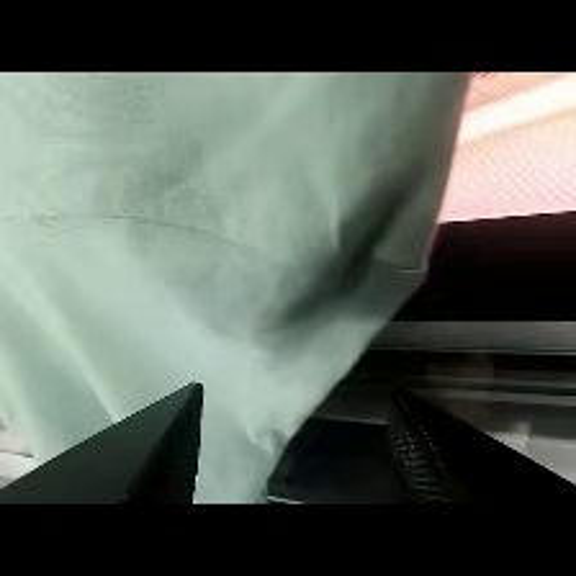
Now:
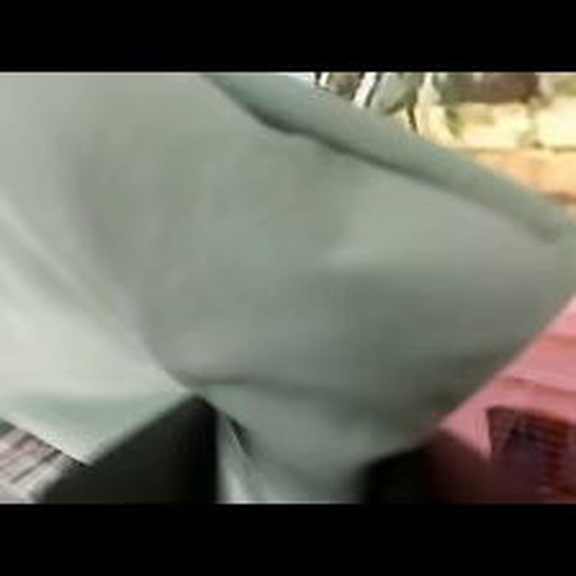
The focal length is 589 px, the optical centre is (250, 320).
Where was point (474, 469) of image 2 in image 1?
on the gripper
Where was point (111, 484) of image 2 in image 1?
on the gripper
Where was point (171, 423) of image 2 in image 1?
on the gripper
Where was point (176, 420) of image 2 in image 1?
on the gripper
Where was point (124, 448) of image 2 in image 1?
on the gripper
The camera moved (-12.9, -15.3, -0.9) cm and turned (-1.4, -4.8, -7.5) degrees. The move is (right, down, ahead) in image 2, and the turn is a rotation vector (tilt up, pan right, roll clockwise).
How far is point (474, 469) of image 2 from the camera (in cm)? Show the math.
Match in image 1: it moves with the camera, so can't triangulate
Depth ≈ 11.7 cm
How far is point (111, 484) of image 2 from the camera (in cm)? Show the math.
Match in image 1: it moves with the camera, so can't triangulate
Depth ≈ 10.8 cm
